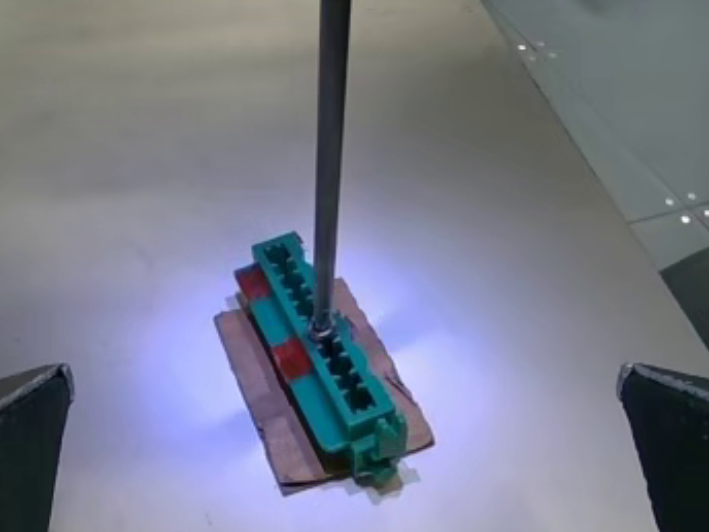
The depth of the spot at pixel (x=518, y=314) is 155 mm.
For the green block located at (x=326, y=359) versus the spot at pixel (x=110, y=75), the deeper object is the spot at pixel (x=110, y=75).
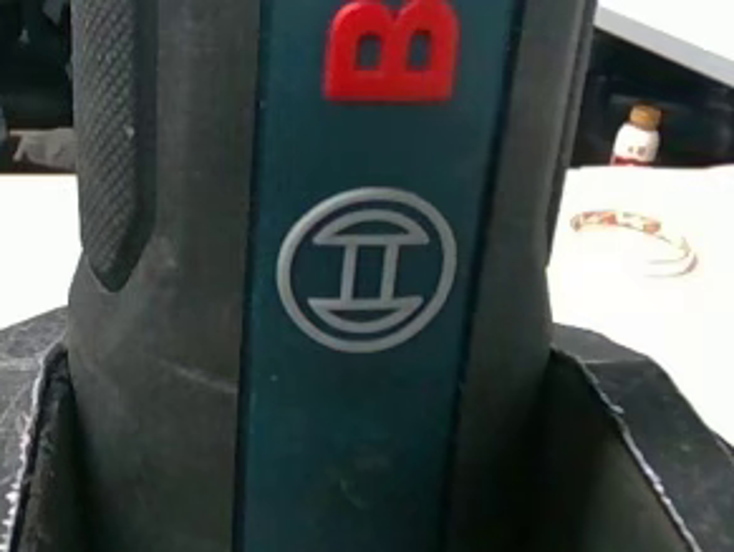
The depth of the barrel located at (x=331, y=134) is 61 mm.
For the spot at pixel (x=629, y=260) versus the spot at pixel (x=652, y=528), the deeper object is the spot at pixel (x=629, y=260).
